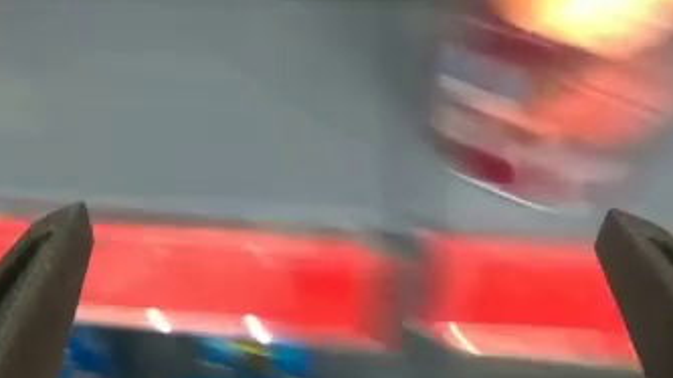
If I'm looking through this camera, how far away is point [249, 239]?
8.5 inches
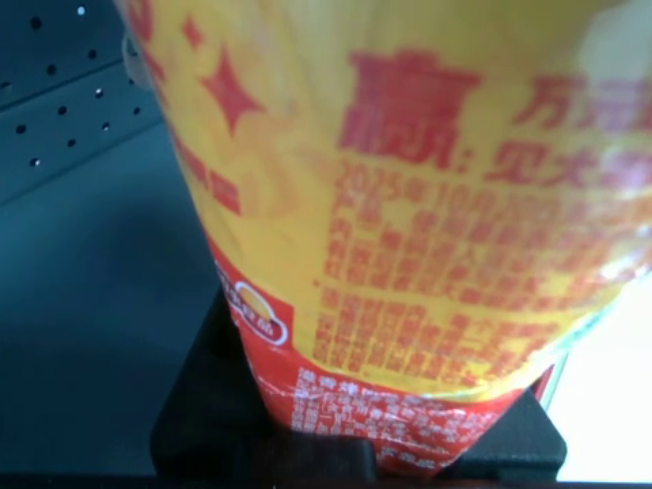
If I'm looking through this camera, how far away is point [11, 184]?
9.1 inches
